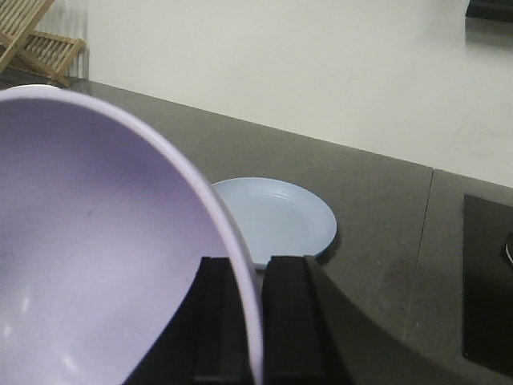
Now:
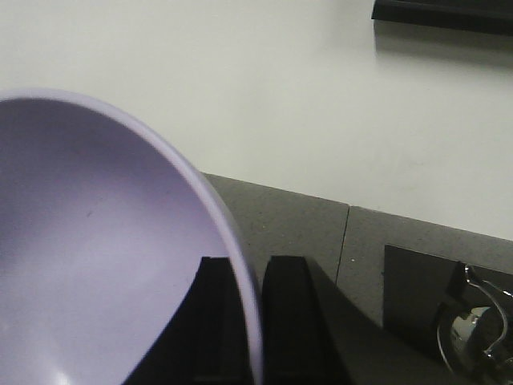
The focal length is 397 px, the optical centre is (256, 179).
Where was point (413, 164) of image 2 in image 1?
[491, 135]
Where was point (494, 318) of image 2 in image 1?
out of view
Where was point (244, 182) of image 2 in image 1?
[345, 146]
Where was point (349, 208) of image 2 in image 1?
[432, 171]
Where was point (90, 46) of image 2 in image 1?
[236, 37]
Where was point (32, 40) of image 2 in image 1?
[192, 31]
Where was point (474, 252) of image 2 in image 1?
out of view
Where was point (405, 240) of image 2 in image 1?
[479, 194]
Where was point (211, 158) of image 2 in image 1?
[319, 126]
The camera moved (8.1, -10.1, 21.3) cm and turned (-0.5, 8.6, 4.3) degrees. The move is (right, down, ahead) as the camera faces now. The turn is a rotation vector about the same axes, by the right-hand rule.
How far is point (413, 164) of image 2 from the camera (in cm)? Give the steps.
Match in image 1: (491, 135)
Lens distortion: small
With the camera's turn undone = (491, 135) rotated by (0.5, -8.6, -4.3) degrees = (413, 121)
Parallax in y = 121 - 164 = -43 px
Pixels from centre = 121 - 179 = -58 px
Depth = (focal length * move down - pixels from centre * move ahead) / parallax = (397 * (-10.1) - (-58) * 21.3) / (-43) = (-4009.7 - (-1235.4)) / (-43) = -2774.3 / (-43) = 64.5 cm
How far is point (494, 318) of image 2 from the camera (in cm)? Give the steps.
Match in image 1: out of view, so can't triangulate
Estimated depth: about 43.4 cm
